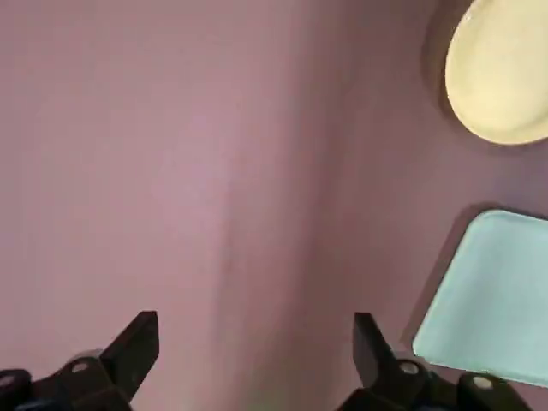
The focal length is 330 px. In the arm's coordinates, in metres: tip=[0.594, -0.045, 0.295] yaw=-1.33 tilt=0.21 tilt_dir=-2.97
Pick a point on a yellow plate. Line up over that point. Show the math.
Yellow plate: at (497, 55)
Where the gripper would land: (275, 174)
Gap right in the picture ≈ 0.255 m
Gap up in the picture ≈ 0.140 m
Picture right, in the arm's axes = (cos(yaw), sin(yaw)) = (cos(-1.33), sin(-1.33)) = (0.238, -0.971)
Picture up, in the arm's axes = (-sin(yaw), cos(yaw)) = (0.971, 0.238)
Move = gap right × picture right + gap up × picture up = 0.255 × (0.238, -0.971) + 0.140 × (0.971, 0.238) = (0.197, -0.214) m
New position = tip + move = (0.594, -0.045) + (0.197, -0.214) = (0.791, -0.259) m
Distance to move = √(0.197² + (-0.214)²) = 0.291 m
Lined up before the move (within 0.02 m)? 0.291 ≥ 0.02, so no
